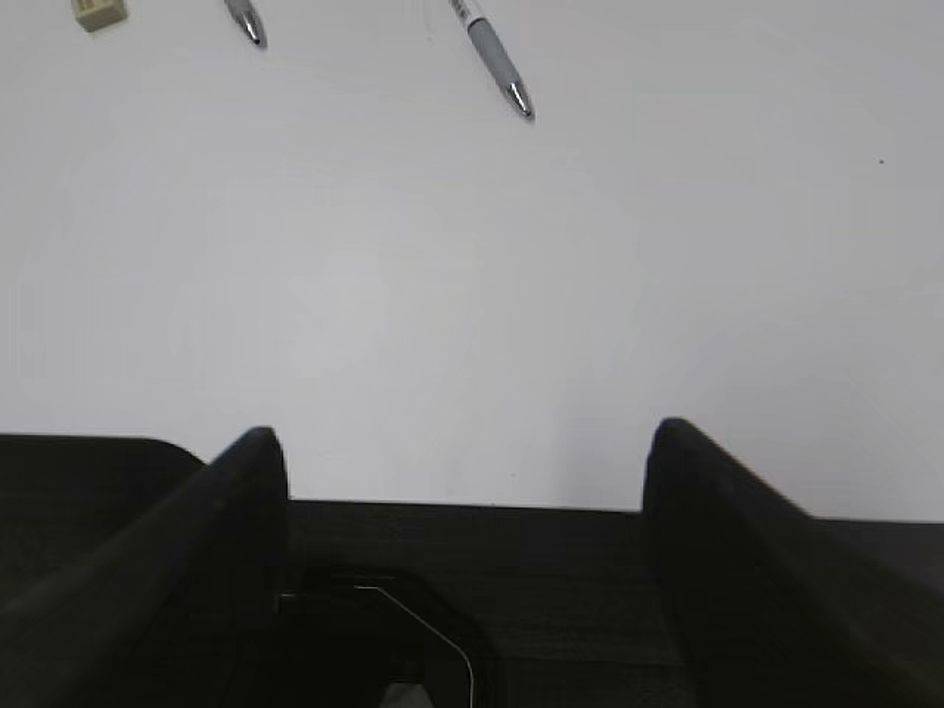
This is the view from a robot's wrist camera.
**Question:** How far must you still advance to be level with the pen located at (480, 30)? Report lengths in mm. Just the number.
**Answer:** 279

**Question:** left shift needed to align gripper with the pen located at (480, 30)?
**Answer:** No

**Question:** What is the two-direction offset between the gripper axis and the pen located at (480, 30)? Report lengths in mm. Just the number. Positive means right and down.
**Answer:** [12, -58]

